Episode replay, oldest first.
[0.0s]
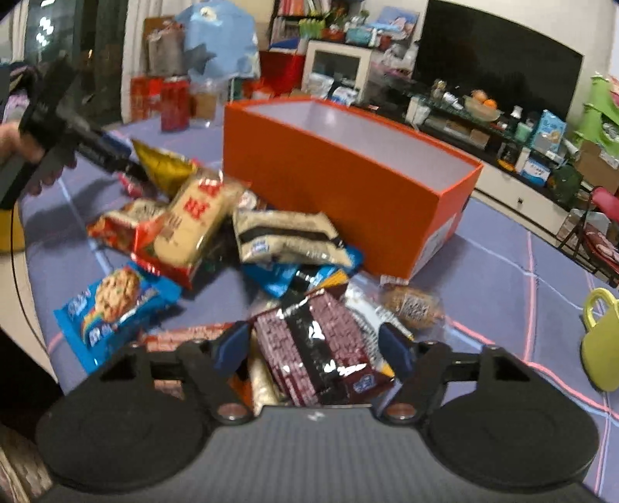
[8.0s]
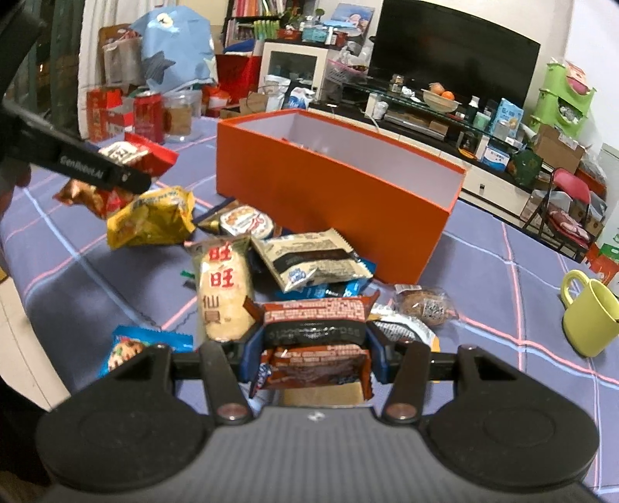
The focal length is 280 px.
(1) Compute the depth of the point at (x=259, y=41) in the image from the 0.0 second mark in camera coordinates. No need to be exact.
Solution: Around 188 centimetres.
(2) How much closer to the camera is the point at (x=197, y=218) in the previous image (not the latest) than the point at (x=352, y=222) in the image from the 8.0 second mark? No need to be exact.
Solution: 7 centimetres.
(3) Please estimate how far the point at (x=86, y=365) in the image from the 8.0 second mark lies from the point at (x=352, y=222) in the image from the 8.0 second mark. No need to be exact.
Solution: Around 27 centimetres.
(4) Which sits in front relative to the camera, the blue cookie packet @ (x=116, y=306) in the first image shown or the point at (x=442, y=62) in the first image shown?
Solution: The blue cookie packet @ (x=116, y=306) in the first image shown.
